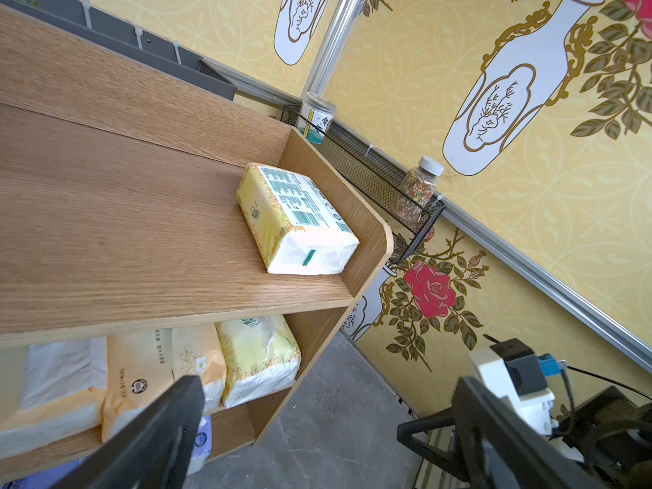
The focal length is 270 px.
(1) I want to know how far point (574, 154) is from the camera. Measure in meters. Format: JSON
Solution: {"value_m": 0.487}
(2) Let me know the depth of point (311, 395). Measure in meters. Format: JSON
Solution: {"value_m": 0.559}
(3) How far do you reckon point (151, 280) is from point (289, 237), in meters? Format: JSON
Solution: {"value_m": 0.105}
